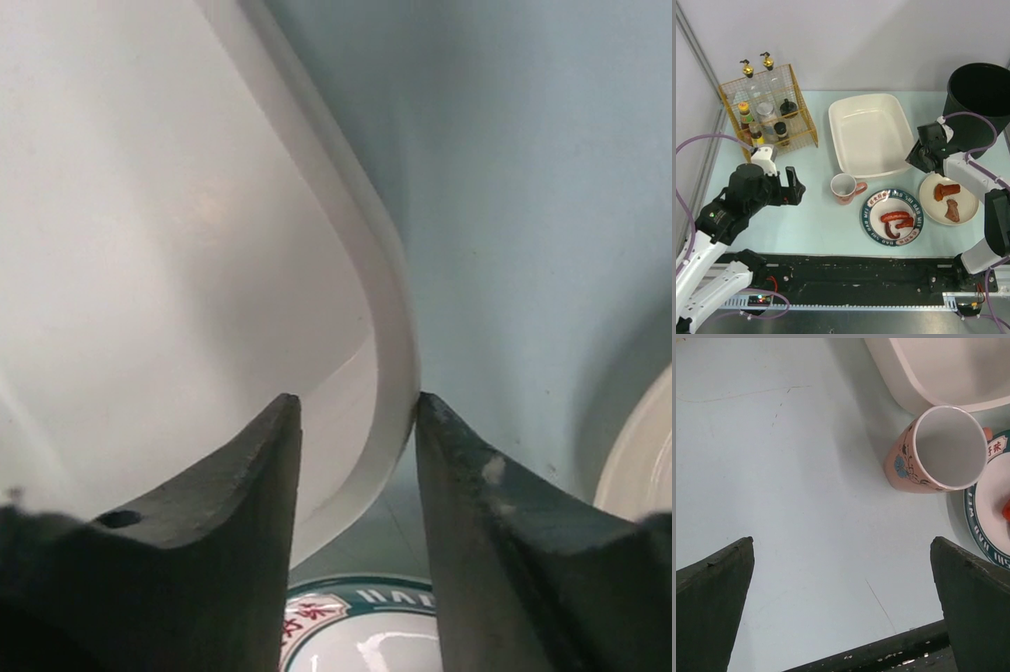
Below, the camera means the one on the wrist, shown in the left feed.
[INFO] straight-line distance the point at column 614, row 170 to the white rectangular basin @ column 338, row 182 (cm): 8.4
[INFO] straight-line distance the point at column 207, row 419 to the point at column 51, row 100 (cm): 13.2
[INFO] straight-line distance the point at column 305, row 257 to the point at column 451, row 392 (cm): 7.0
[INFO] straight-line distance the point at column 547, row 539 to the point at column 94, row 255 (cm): 21.7
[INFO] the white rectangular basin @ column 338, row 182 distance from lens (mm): 192
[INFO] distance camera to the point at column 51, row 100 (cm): 21.9
